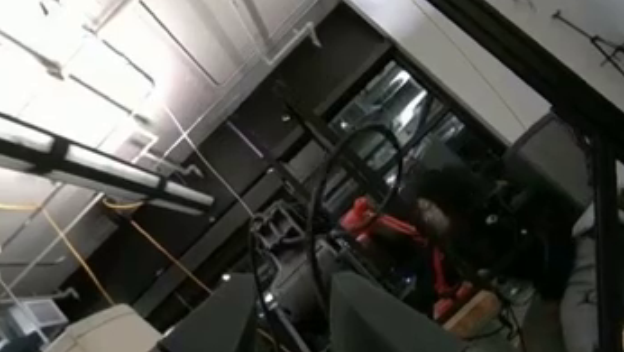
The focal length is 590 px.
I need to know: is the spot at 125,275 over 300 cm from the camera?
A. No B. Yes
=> B
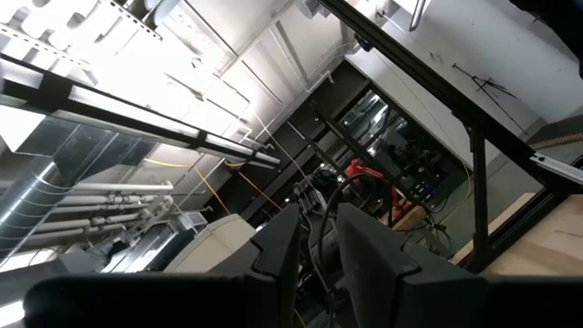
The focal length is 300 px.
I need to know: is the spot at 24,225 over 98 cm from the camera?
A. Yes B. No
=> A
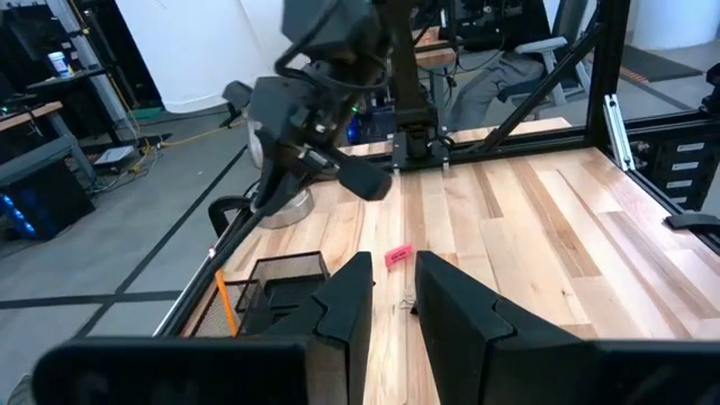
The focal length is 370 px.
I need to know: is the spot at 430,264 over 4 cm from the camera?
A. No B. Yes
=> B
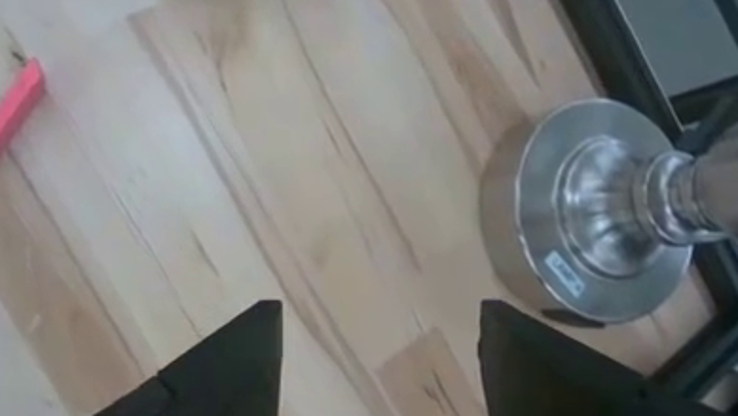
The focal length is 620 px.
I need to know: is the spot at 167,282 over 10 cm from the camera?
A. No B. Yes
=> B
